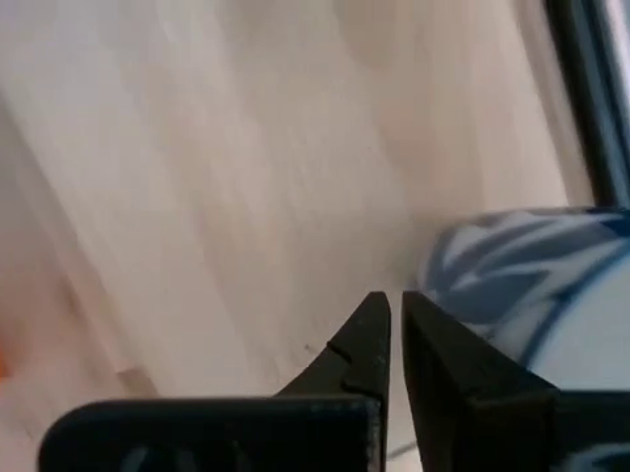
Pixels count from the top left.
1. Where along the depth axis is the spot at pixel column 330, row 222, counting from the camera, in centimeters?
The camera is 17.5 cm from the spot at pixel column 330, row 222.
2. Where along the depth axis is the spot at pixel column 622, row 157, counting from the camera, in centimeters?
The camera is 20.6 cm from the spot at pixel column 622, row 157.
3. Where along the depth axis is the spot at pixel column 37, row 273, counting from the camera, in centimeters?
The camera is 21.8 cm from the spot at pixel column 37, row 273.
4. Where along the depth axis is the spot at pixel column 260, row 236, counting from the camera, in centimeters?
The camera is 17.4 cm from the spot at pixel column 260, row 236.
5. Where along the depth axis is the spot at pixel column 180, row 147, counting from the camera, in centimeters?
The camera is 16.9 cm from the spot at pixel column 180, row 147.
6. Where along the depth axis is the spot at pixel column 248, row 148, counting from the camera, in centimeters?
The camera is 17.0 cm from the spot at pixel column 248, row 148.
7. Could you work out the distance between the spot at pixel column 260, row 236 and the spot at pixel column 37, row 273, in centimeters?
About 12.1 cm apart.
8. depth of the spot at pixel column 166, row 435
(in centimeters)
I'd say 3.7 cm.
